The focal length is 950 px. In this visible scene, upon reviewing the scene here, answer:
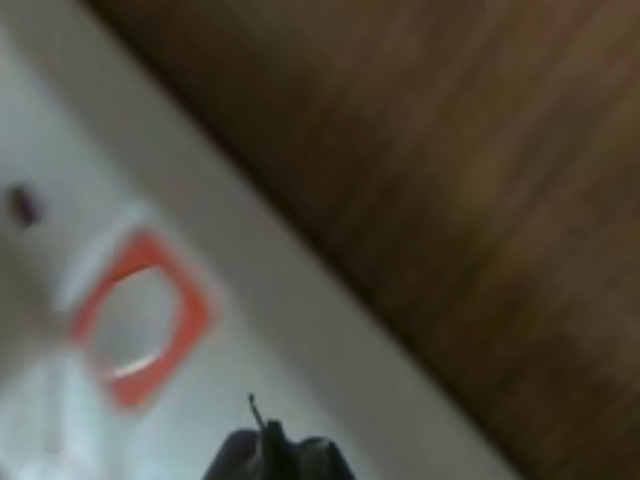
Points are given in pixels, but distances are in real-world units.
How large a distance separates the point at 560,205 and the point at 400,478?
1.43 inches

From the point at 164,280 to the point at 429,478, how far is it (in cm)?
4.1

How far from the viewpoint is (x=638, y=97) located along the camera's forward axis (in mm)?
96

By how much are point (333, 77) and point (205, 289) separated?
0.103 feet

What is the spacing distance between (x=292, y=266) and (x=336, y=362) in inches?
0.60

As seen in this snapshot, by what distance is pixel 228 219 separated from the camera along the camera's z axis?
0.128 m

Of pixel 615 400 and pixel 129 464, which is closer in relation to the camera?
pixel 615 400

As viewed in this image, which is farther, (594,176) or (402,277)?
(402,277)

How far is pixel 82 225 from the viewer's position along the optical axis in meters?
0.127

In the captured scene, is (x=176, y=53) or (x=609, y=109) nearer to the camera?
(x=609, y=109)

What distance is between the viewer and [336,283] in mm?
129

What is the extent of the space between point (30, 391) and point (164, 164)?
3.6 centimetres

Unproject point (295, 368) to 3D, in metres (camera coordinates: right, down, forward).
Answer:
(-0.003, 0.015, 0.117)

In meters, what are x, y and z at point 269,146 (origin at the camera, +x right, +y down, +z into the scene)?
(-0.007, -0.013, 0.131)

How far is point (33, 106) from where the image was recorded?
0.425 ft

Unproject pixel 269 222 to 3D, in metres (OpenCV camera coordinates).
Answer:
(-0.007, -0.003, 0.131)

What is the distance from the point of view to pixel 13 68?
131mm

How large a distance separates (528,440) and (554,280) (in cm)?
2.3

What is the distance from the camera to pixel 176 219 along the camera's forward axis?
0.124 meters

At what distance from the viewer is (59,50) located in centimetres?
13.4

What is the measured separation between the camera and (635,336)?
106 mm
